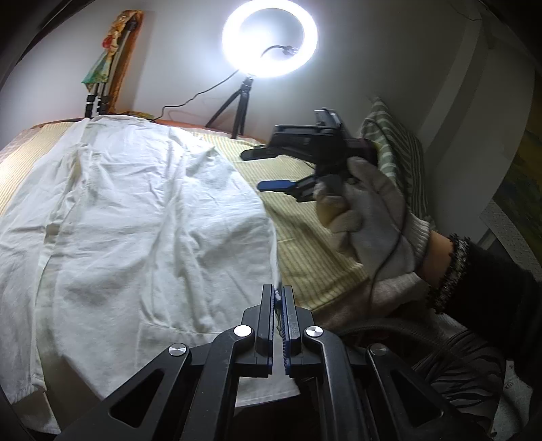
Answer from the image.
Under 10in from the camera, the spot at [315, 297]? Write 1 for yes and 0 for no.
1

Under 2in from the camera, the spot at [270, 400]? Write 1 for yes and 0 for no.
0

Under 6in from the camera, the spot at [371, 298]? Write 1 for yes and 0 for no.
0

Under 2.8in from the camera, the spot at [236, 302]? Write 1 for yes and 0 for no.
0

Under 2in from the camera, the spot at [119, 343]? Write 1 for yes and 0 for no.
0

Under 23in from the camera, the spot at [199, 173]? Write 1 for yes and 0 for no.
1

